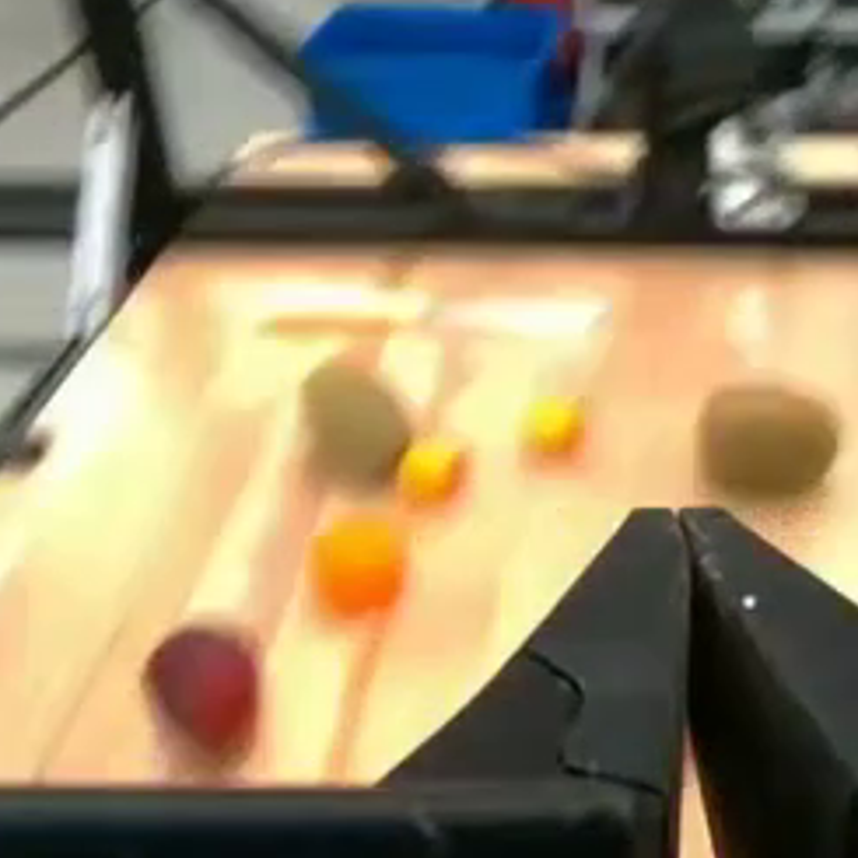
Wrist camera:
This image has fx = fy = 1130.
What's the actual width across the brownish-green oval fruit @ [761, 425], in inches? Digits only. 2.6
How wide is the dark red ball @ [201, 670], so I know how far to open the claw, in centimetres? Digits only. 3.8
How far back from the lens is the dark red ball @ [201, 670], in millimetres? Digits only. 427
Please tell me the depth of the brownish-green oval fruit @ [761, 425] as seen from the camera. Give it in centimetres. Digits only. 54.5
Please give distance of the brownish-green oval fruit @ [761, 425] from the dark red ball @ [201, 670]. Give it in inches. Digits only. 10.8
